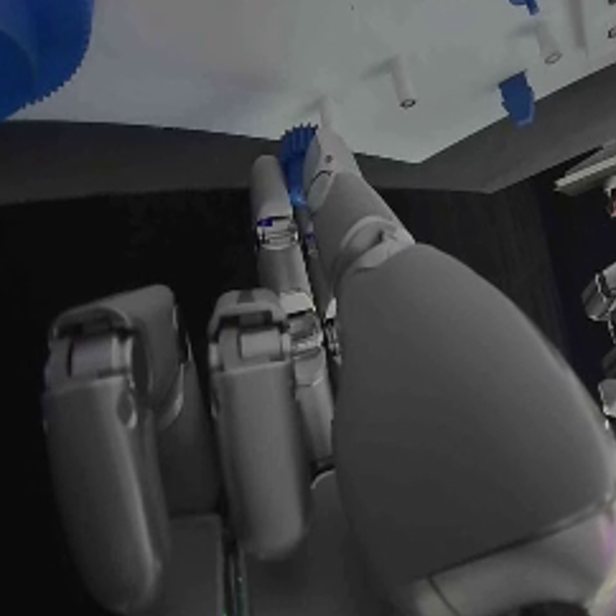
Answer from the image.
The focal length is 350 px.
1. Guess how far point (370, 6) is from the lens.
10.1cm
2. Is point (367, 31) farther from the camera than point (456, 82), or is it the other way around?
point (456, 82)
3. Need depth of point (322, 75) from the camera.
13.8cm
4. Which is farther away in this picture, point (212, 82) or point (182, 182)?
point (182, 182)
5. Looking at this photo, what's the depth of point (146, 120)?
13.4cm
